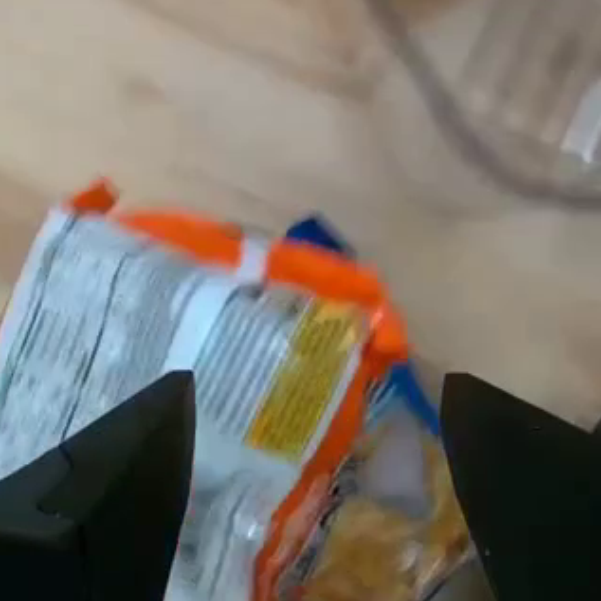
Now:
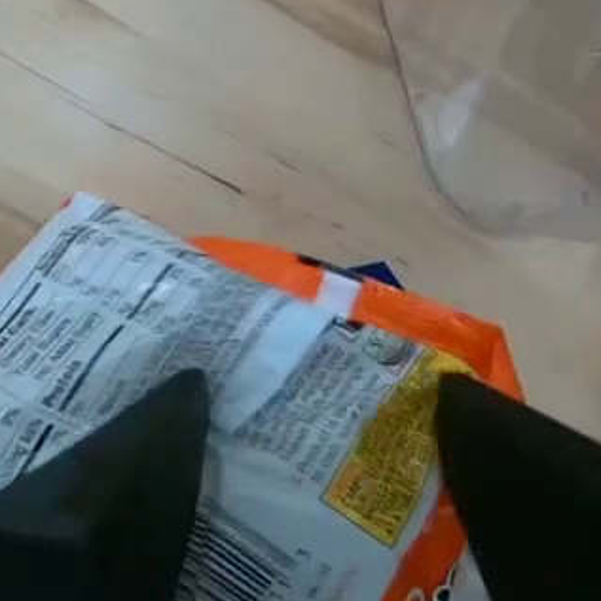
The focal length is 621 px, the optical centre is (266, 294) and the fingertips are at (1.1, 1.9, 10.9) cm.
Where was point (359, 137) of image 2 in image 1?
[341, 154]
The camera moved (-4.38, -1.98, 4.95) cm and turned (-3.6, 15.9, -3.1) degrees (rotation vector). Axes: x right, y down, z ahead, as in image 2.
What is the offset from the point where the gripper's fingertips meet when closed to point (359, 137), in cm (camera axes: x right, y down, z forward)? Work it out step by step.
Same point in image 1: (341, 154)
Lens distortion: small
With the camera's turn undone = (341, 154) rotated by (3.6, -15.9, 3.1) degrees = (176, 111)
Shift in x = 176 − 359 = -183 px
Pixels from centre = 176 − 266 = -90 px
Depth = (focal length × move right − pixels from centre × move ahead) ÷ shift = (621 × (-4.38) − (-90) × 4.95) ÷ (-183) = (-2719.98 − (-445.5)) ÷ (-183) = -2274.48 ÷ (-183) = 12.4 cm
Right of the camera = (x − centre x) × depth ÷ focal length = (359 − 266) × 12.4 ÷ 621 = 1.9 cm
Down from the camera = (y − centre y) × depth ÷ focal length = (137 − 294) × 12.4 ÷ 621 = -3.1 cm
From the fingertips = (right, down, depth) − fingertips = (1.9, -3.1, 12.4) − (1.1, 1.9, 10.9) = (0.8, -5.0, 1.5) cm
Would the fingertips close on that exact spot? no
